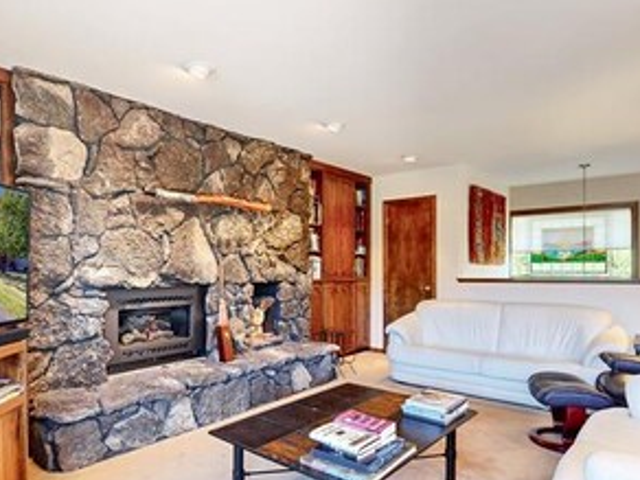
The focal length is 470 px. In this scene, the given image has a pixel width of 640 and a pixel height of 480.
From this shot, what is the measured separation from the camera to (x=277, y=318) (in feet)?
15.4

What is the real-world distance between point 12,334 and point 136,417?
109 centimetres

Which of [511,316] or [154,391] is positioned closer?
[154,391]

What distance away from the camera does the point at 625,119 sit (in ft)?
13.9

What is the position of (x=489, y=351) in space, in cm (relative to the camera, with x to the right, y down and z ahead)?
(146, 104, 441)

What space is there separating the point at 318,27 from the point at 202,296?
7.97 ft

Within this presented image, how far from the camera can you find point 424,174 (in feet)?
19.8

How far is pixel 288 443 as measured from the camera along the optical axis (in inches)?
78.6

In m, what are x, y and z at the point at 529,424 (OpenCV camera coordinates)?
(1.45, 1.35, 3.53)

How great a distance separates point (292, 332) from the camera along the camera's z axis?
15.6 feet

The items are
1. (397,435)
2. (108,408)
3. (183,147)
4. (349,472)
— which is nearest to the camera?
(349,472)

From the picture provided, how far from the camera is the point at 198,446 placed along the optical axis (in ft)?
9.22

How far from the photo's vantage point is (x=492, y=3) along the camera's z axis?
2273 millimetres

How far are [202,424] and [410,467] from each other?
1.45 metres

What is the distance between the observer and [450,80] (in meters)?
3.19

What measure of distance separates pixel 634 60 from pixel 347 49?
168 cm

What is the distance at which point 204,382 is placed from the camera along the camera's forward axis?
10.4ft

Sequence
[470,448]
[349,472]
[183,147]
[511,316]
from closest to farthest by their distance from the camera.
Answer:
1. [349,472]
2. [470,448]
3. [183,147]
4. [511,316]

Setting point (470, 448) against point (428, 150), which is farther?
point (428, 150)

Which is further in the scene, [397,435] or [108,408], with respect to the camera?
[108,408]

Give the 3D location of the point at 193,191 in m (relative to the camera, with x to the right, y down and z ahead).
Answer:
(-1.11, -0.39, 3.82)

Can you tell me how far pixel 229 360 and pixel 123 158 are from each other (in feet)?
5.87

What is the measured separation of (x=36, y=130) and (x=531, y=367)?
13.1 feet
